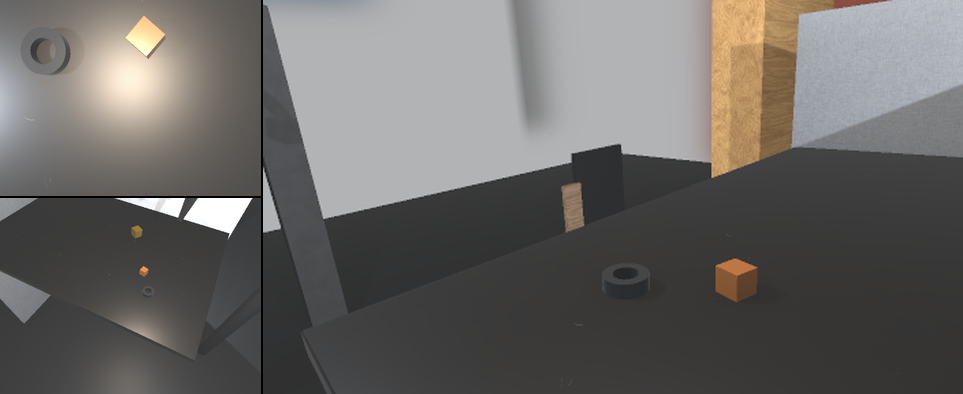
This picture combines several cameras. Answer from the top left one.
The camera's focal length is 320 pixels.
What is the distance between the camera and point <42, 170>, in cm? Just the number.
41.7
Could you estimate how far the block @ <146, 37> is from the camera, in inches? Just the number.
14.4
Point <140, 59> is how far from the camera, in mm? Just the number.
398
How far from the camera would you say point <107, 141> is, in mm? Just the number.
406
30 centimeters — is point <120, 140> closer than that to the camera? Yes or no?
no
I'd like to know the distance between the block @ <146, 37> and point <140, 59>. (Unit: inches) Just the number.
1.6
